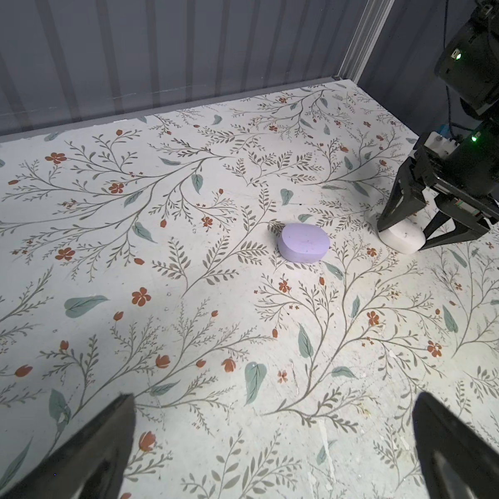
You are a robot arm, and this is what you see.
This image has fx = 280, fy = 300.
The real width of the lavender oval plastic case located at (304, 243) is roughly 4.4 centimetres.
Measured along its longest side, the lavender oval plastic case located at (304, 243) is about 6.2 centimetres.
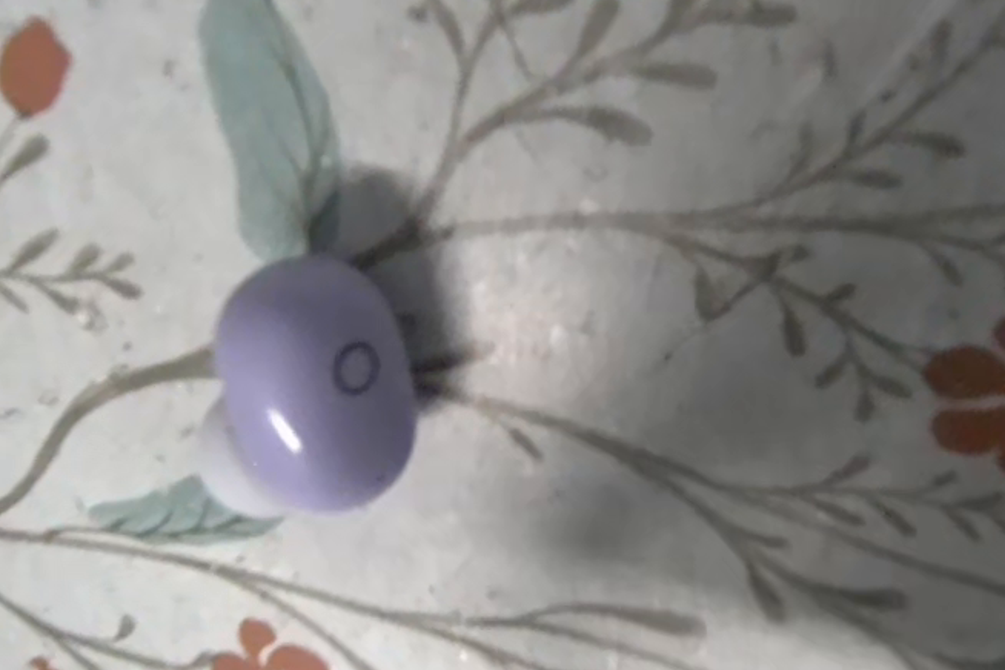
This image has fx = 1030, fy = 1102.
The real width of the lavender earbud located at (311, 429) is roughly 1.5 centimetres.
